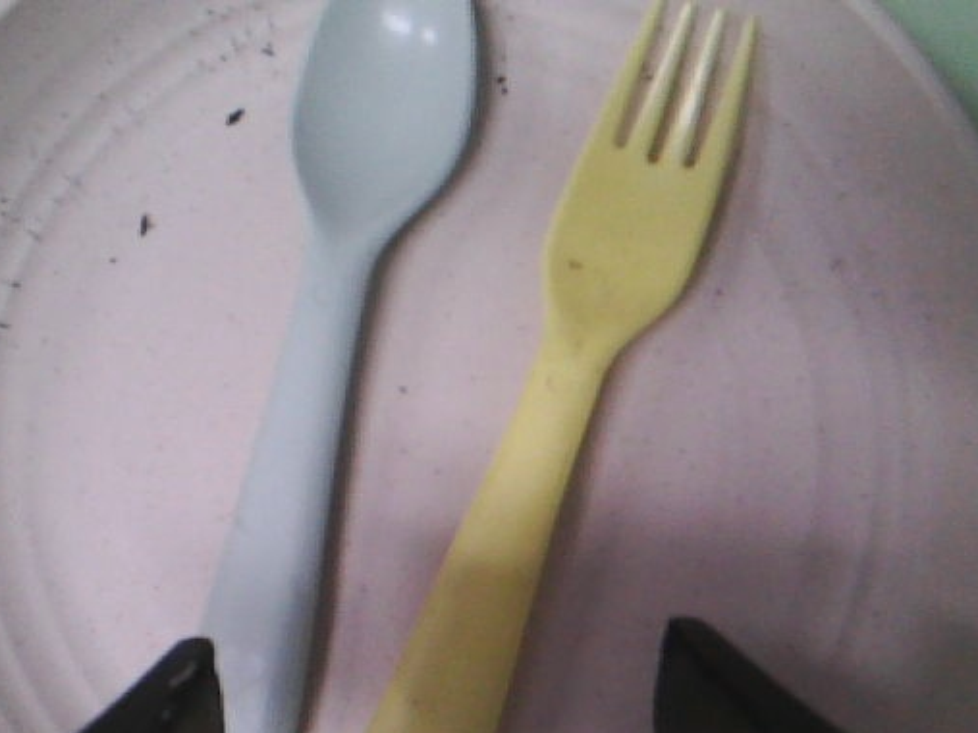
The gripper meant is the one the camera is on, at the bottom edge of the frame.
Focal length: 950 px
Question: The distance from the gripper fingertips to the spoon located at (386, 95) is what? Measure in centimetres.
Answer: The spoon located at (386, 95) is 10 centimetres away.

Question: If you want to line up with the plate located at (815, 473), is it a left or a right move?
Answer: right

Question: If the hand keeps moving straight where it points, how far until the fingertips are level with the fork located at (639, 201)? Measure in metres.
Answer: 0.06 metres or so.

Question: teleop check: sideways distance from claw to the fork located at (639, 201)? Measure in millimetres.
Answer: About 30 millimetres right.

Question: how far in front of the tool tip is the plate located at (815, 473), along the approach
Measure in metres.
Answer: The plate located at (815, 473) is 0.04 metres ahead.

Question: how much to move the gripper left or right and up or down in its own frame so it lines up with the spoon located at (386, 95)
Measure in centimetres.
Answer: Move 1 centimetre left and 7 centimetres up.

